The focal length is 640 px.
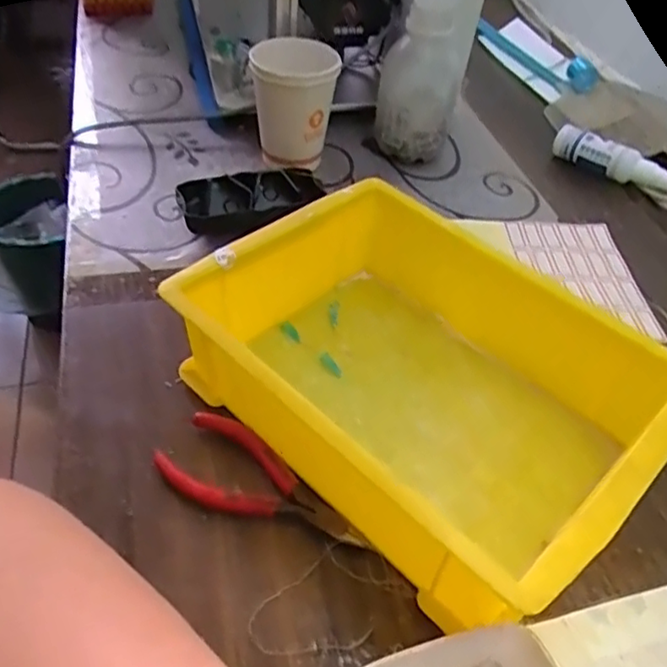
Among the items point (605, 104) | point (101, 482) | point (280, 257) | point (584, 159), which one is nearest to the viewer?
point (101, 482)

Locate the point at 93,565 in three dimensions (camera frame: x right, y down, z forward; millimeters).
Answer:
(-86, 83, 227)

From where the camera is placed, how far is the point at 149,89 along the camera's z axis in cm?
67.2

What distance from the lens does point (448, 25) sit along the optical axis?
0.51 metres

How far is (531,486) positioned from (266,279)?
198 millimetres

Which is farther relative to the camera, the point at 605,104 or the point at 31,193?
the point at 31,193

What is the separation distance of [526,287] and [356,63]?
37.3 cm

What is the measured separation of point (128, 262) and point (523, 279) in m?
0.28

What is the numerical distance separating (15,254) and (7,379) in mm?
383

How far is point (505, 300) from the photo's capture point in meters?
0.42

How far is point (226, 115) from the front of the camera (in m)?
0.60

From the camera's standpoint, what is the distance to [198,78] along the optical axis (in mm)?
667

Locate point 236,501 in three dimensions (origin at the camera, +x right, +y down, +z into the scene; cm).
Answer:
(-5.0, 8.7, 33.0)

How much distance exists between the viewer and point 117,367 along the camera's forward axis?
16.00 inches

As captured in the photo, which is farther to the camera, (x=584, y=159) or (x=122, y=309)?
(x=584, y=159)

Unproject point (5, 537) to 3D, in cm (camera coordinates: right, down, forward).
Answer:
(-11.9, 7.4, 23.0)

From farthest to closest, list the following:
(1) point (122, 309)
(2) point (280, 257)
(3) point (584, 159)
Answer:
(3) point (584, 159), (1) point (122, 309), (2) point (280, 257)

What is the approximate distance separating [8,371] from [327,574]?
1.29 metres

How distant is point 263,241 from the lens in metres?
0.38

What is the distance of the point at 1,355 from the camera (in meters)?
1.36

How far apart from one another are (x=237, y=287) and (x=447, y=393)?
14.5cm

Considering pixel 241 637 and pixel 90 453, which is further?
pixel 90 453

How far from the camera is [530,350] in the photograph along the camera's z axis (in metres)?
0.42
